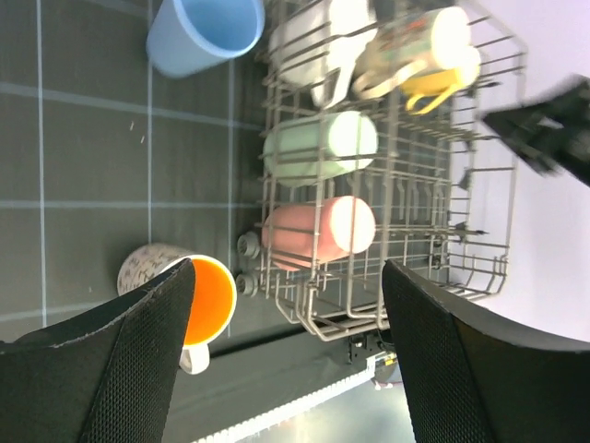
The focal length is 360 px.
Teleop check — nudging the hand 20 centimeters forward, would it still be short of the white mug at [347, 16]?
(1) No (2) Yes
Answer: 2
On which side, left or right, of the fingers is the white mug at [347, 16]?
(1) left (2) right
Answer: 2
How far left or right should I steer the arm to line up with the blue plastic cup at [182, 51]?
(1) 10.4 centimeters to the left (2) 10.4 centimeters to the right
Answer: 1
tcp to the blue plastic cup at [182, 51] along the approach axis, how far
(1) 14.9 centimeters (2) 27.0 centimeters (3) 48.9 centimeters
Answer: 2
